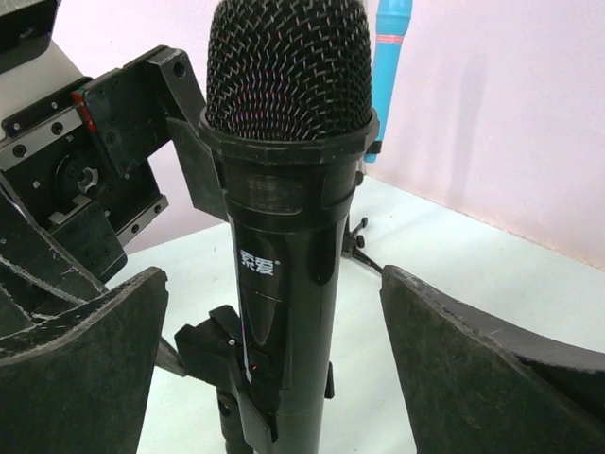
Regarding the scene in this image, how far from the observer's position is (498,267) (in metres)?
0.629

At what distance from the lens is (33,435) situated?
0.210ft

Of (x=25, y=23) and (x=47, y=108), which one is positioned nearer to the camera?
(x=25, y=23)

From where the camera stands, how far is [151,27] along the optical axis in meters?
0.656

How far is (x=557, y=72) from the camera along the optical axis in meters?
0.603

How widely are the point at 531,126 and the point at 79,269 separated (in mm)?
686

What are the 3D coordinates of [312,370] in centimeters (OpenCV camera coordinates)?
(0.4, 5.9, 16.7)

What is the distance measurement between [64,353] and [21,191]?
145 mm

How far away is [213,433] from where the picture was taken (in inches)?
15.86

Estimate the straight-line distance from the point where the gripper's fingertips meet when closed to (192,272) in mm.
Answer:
540

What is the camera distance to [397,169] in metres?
0.923

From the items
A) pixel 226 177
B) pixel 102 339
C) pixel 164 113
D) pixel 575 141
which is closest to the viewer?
pixel 102 339

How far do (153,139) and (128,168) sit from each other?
23 mm

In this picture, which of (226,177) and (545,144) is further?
(545,144)

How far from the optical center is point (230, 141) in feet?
0.374

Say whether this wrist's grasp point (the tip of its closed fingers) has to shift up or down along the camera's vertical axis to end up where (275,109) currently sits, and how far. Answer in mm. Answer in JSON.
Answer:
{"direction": "up", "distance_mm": 49}

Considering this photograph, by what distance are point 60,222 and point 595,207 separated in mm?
690

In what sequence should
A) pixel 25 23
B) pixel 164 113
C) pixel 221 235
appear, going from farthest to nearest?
pixel 221 235 > pixel 164 113 > pixel 25 23

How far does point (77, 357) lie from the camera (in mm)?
78

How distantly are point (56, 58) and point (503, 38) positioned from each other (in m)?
0.667

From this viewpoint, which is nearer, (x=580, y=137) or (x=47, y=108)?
(x=47, y=108)

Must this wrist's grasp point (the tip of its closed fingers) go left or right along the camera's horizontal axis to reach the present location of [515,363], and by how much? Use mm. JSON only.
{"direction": "right", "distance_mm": 46}

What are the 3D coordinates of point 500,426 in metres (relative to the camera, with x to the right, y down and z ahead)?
(0.035, 0.035, 0.074)

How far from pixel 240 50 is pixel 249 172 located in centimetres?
3.2

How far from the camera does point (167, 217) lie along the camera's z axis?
78.9 centimetres

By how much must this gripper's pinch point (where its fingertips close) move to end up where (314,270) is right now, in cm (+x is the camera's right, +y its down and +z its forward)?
(1.5, -0.3, -1.1)

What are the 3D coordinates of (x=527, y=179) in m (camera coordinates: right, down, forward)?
(0.366, -0.078, 0.685)
